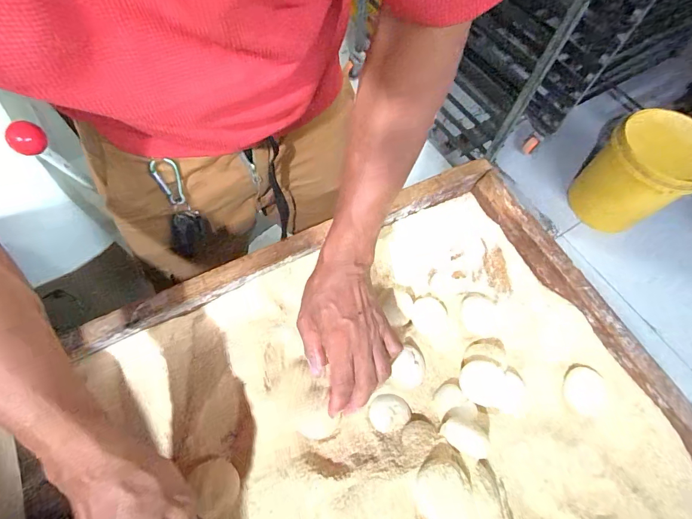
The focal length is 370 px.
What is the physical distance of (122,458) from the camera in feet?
0.866

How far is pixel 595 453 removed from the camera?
420 mm

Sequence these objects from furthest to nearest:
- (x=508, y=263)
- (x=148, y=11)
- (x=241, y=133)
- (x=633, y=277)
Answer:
(x=633, y=277)
(x=508, y=263)
(x=241, y=133)
(x=148, y=11)

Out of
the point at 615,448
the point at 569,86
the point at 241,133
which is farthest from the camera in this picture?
the point at 569,86

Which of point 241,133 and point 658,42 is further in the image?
point 658,42

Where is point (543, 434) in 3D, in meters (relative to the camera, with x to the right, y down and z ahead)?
(0.225, 0.200, 0.421)

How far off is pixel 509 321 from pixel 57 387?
1.539 ft

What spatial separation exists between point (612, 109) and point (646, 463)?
164.6cm

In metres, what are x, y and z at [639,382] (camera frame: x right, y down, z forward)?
(0.345, 0.144, 0.434)

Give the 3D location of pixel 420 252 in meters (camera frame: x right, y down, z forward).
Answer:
(0.105, -0.010, 0.520)

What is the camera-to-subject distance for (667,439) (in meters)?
0.420

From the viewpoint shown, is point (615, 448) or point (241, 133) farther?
point (615, 448)

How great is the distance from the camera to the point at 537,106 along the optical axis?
54.16 inches

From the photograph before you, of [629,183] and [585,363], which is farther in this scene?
[629,183]

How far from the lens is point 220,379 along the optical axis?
1.374 ft

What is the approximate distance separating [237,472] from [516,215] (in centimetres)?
46.2

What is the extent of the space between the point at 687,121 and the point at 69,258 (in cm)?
161.3

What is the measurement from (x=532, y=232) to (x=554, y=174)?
1.249m

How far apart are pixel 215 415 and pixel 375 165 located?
0.314 m

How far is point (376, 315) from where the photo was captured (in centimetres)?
37.6

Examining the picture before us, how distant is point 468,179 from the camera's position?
0.524 meters

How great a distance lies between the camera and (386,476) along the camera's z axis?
13.53 inches

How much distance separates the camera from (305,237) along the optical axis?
461 millimetres
